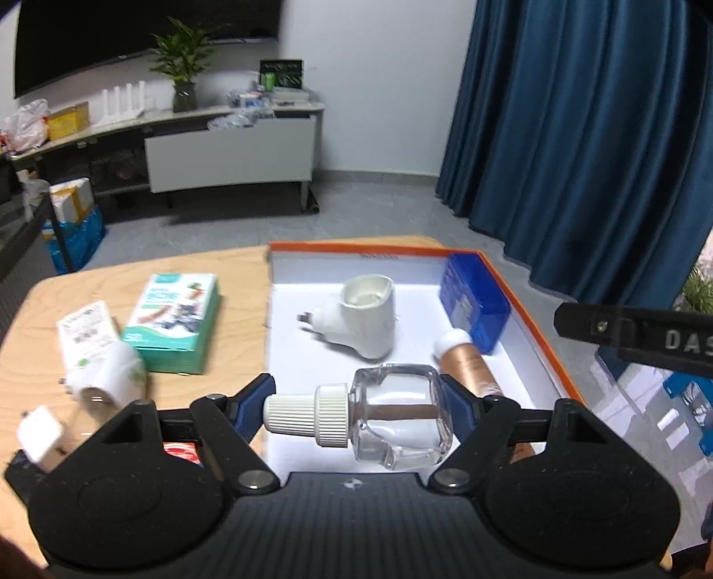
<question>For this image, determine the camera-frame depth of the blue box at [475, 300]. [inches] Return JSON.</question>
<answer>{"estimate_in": 10.3}</answer>
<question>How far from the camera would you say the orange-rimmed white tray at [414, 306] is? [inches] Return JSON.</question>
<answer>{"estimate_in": 12.9}</answer>
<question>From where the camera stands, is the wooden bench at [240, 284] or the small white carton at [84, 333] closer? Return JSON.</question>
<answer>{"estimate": "small white carton"}</answer>
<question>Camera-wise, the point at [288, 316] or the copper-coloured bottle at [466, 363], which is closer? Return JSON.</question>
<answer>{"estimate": "copper-coloured bottle at [466, 363]"}</answer>
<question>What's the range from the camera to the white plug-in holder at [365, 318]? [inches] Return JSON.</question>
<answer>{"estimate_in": 9.3}</answer>
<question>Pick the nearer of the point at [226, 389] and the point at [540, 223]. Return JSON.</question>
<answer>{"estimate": "point at [226, 389]"}</answer>
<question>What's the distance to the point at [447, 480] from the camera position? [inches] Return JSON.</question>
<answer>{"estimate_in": 2.3}</answer>
